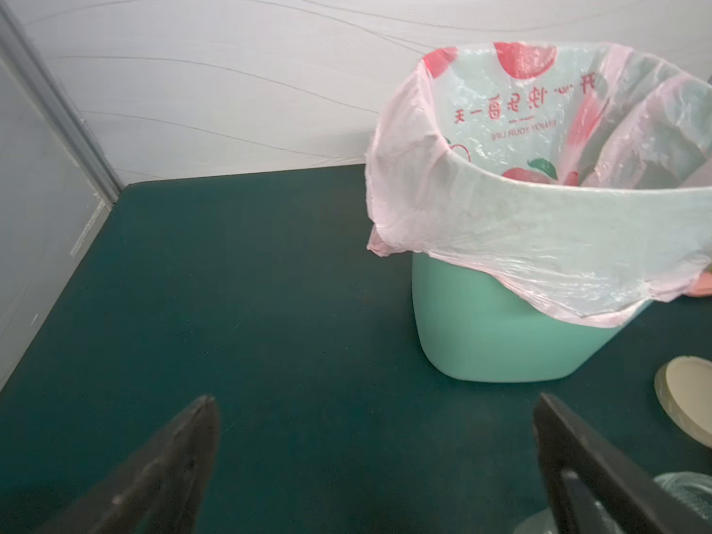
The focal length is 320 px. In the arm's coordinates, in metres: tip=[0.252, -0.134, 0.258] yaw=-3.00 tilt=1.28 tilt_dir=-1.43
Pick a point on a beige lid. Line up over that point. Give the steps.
Beige lid: at (709, 403)
Where the gripper would land: below the picture
Error right in the picture ≈ 0.327 m
Error up in the picture ≈ 0.089 m
Picture right, in the arm's axes = (cos(yaw), sin(yaw)) = (cos(-3.00), sin(-3.00)) = (-0.990, -0.141)
Picture up, in the arm's axes = (-sin(yaw), cos(yaw)) = (0.141, -0.990)
Move = error right * picture right + error up * picture up = 0.327 * (-0.990, -0.141) + 0.089 * (0.141, -0.990) = (-0.311, -0.134) m
Goal = tip + move = (0.252, -0.134) + (-0.311, -0.134) = (-0.059, -0.268) m
Length of the move = sqrt((-0.311)^2 + (-0.134)^2) = 0.339 m
Lined up already (within 0.02 m)? 0.339 >= 0.02, so no
